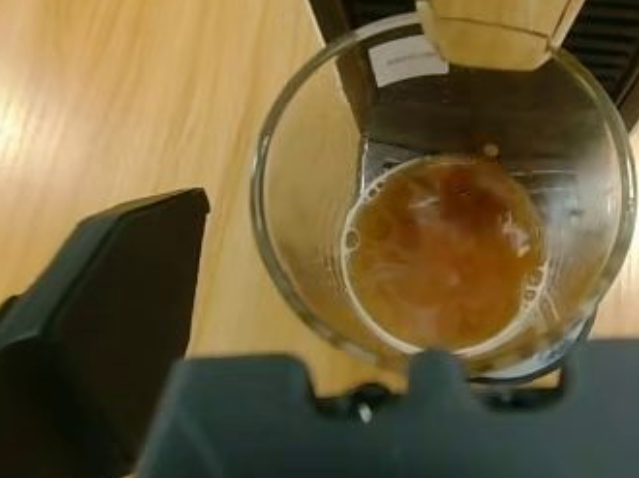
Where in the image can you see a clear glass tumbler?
(297, 239)

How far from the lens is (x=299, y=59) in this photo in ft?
0.80

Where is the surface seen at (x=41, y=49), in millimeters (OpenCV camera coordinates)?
(-118, -82, 271)

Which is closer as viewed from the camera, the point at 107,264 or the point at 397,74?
the point at 107,264

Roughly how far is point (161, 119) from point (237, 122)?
3.2cm

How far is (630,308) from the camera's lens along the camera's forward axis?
0.19 metres

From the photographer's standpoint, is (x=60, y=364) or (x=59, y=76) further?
(x=59, y=76)

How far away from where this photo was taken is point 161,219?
0.11 meters

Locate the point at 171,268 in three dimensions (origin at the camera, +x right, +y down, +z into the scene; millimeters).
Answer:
(-26, 5, 109)

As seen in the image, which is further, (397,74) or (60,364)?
(397,74)

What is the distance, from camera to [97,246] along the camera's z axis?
92 mm

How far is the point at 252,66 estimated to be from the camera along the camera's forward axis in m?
0.25

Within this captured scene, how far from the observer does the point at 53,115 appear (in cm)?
26.1

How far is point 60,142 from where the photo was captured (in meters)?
0.26

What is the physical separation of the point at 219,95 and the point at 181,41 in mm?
33

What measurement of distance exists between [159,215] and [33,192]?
6.67 inches

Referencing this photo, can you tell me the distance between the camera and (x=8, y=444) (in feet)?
0.25

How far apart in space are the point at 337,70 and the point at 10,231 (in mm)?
182
